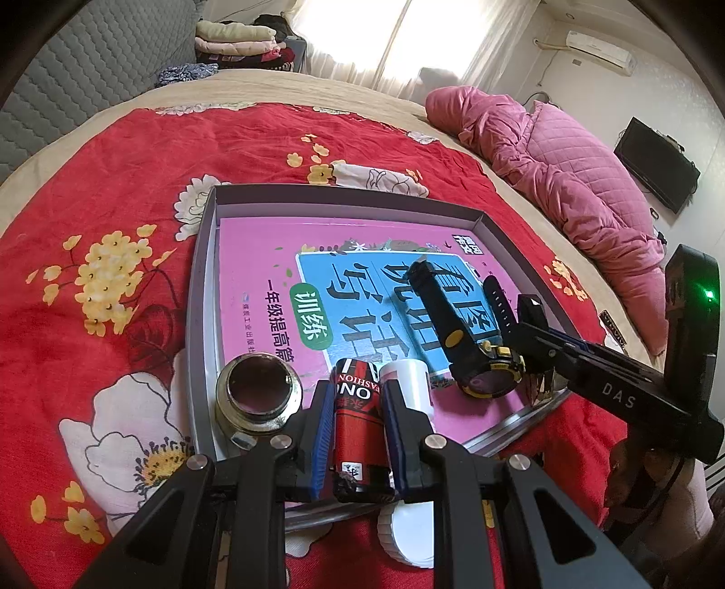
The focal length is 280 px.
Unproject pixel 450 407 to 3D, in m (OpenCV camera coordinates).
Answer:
(0.056, 0.055, 0.159)

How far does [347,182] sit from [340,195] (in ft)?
0.269

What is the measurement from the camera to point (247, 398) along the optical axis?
0.096 meters

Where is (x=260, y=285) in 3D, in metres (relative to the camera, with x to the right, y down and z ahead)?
(-0.064, -0.021, 0.173)

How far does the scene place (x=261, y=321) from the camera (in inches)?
6.18

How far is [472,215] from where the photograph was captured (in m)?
0.305

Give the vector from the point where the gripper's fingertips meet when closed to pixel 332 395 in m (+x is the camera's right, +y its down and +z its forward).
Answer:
(-0.010, -0.003, -0.021)

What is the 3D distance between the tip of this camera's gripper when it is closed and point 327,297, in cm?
7.4

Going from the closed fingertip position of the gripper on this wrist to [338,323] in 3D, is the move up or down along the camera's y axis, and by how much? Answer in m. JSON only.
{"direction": "up", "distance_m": 0.031}

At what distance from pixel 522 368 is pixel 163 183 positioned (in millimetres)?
339

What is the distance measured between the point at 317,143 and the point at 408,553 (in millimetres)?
425

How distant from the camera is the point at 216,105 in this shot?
15.09 inches

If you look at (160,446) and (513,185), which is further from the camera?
(513,185)

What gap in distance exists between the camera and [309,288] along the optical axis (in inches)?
7.23

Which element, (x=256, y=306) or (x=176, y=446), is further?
(x=256, y=306)

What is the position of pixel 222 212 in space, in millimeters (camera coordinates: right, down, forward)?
(-112, -85, 196)

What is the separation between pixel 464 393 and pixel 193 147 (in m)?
0.397

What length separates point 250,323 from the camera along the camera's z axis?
0.154m

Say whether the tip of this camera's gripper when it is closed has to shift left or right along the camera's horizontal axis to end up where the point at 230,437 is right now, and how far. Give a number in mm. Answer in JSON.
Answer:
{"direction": "left", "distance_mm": 53}

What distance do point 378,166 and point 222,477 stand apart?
0.396 metres

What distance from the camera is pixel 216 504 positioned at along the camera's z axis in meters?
0.057

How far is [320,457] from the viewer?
0.077 m

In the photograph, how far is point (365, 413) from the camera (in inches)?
4.20

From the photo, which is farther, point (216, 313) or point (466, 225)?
point (466, 225)

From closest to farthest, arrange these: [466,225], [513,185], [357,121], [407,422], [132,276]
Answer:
[407,422] < [132,276] < [466,225] < [357,121] < [513,185]

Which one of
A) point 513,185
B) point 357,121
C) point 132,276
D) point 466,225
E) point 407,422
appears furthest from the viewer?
point 513,185

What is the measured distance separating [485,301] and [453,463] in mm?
201
